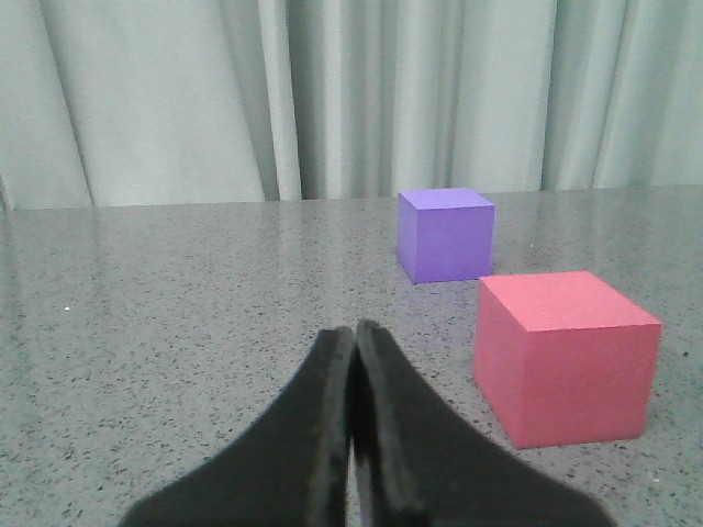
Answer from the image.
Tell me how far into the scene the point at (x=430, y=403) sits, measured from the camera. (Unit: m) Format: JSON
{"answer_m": 0.085}
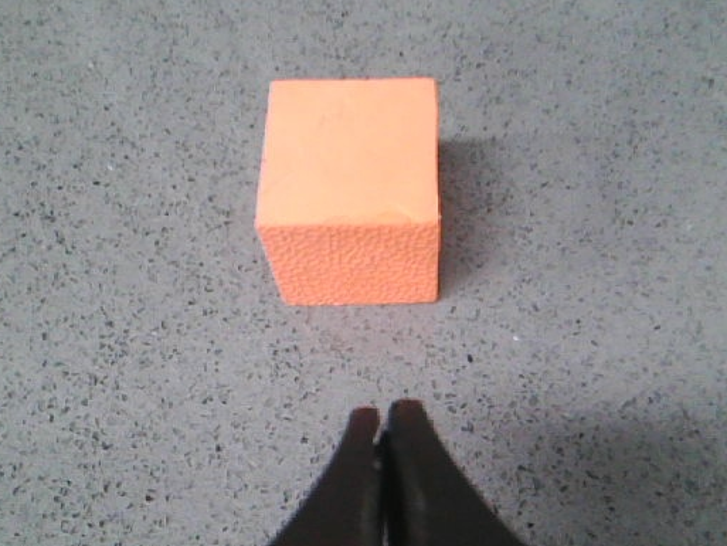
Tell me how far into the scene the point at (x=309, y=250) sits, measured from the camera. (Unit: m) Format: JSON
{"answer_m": 0.239}
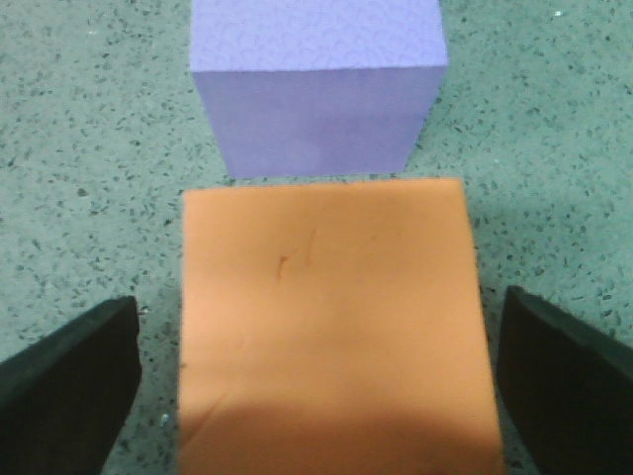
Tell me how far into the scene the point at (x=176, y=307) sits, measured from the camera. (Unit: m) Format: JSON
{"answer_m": 0.153}
